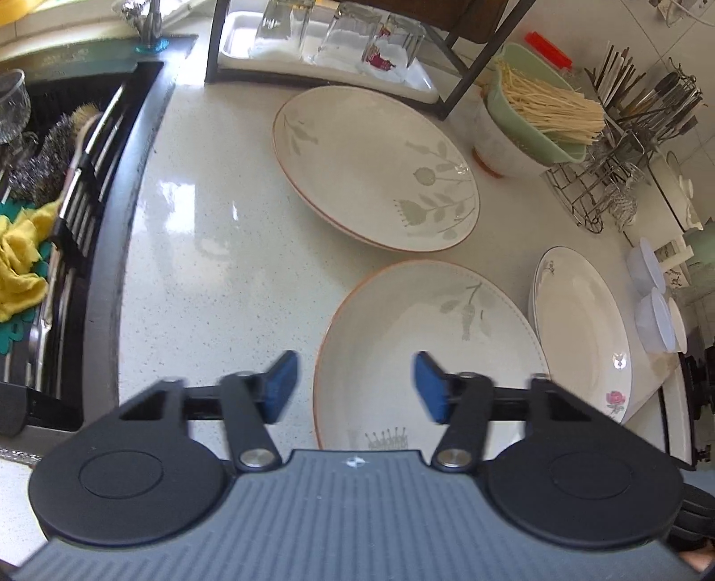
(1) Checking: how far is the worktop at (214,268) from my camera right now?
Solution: 7.8in
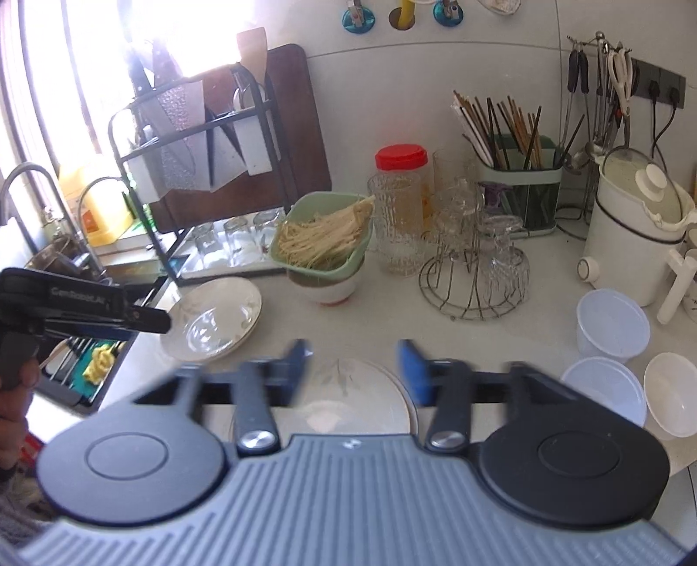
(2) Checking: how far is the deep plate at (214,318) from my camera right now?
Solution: 19.8in
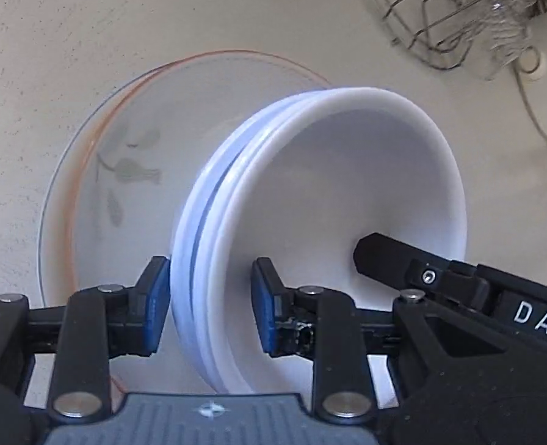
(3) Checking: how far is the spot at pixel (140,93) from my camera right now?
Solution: 7.7in
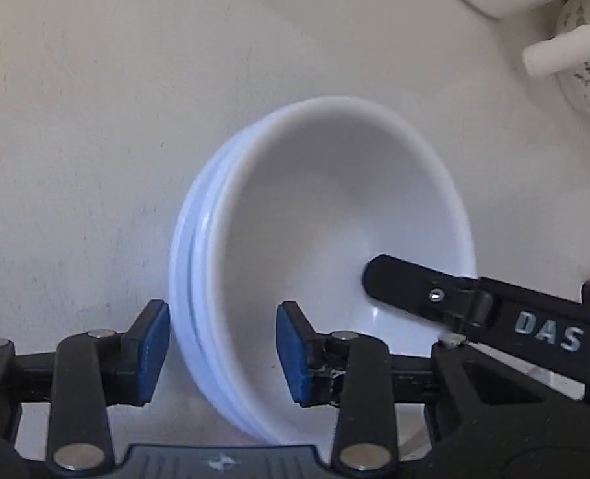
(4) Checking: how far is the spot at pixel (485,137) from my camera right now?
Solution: 12.0in
